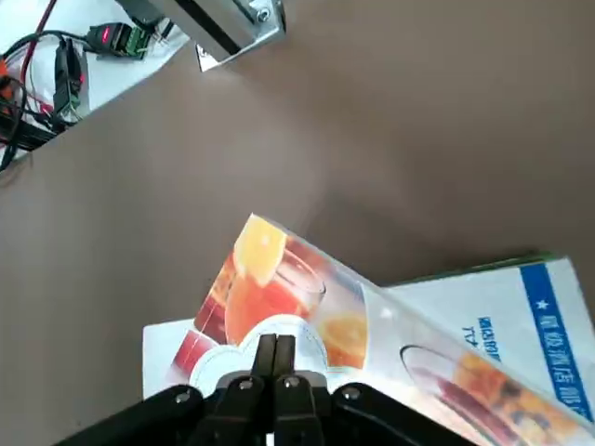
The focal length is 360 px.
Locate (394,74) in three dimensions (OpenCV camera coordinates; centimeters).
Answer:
(6.3, -9.9, 23.5)

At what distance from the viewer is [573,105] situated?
189 millimetres

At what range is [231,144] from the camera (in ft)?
0.930

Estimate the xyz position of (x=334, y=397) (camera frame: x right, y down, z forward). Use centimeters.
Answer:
(1.0, 5.1, 10.5)

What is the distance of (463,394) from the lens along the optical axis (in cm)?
14.1

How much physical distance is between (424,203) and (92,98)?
0.369 m

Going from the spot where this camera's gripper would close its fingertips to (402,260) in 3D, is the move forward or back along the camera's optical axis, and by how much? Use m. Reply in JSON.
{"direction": "forward", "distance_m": 0.058}

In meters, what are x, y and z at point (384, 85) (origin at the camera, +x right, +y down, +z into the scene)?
(0.057, -0.092, 0.237)

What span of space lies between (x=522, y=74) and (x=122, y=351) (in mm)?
347

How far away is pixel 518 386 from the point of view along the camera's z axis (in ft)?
0.442

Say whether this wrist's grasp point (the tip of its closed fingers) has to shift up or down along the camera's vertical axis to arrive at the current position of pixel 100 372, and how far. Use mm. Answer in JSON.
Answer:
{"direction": "down", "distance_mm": 71}

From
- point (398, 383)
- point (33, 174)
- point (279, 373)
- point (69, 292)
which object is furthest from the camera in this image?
point (33, 174)

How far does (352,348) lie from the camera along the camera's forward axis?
15.8 cm

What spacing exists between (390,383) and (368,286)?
4.1cm

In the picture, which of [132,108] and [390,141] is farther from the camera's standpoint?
[132,108]

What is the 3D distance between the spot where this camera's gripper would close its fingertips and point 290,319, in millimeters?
19

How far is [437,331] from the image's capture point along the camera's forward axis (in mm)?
148

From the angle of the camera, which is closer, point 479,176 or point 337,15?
point 479,176

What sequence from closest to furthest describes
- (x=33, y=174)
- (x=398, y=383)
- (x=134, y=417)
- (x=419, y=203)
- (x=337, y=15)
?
(x=134, y=417) → (x=398, y=383) → (x=419, y=203) → (x=337, y=15) → (x=33, y=174)

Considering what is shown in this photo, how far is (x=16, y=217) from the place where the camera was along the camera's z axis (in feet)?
1.307

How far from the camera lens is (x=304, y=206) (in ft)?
0.811

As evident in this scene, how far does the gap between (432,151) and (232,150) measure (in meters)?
0.148

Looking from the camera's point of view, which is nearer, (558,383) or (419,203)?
(558,383)

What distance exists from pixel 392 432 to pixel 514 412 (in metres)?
0.079

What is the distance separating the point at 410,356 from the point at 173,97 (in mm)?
288

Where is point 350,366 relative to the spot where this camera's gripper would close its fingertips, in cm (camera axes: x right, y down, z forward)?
(3.1, 0.8, 0.1)

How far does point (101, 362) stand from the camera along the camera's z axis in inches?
12.04
